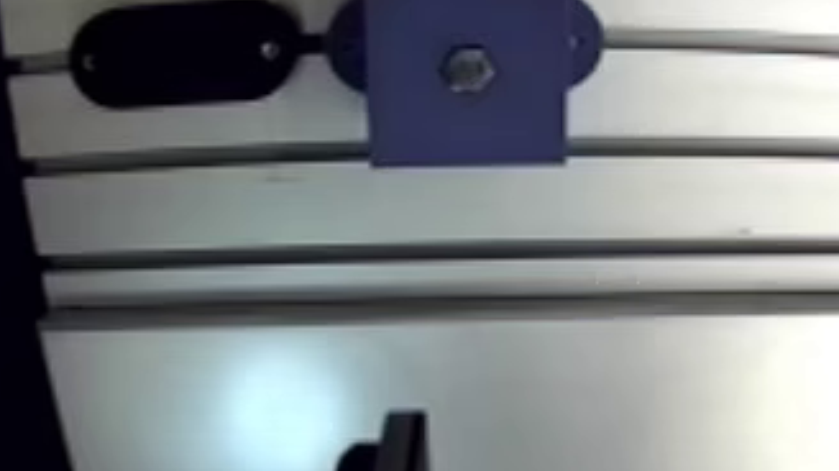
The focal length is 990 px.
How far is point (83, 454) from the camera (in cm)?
48.4
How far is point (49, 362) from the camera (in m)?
0.460
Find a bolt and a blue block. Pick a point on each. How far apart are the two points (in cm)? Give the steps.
Bolt: at (469, 70), depth ≈ 35.2 cm
Blue block: at (451, 3), depth ≈ 34.2 cm
Gap in the image plane ≈ 2.4 cm
Depth gap = 35.2 - 34.2 = 1.0 cm
Straight-line distance = √(gap in the image plane² + depth gap²) = √(2.4² + 1.0²) = 2.6 cm
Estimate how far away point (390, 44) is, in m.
0.347
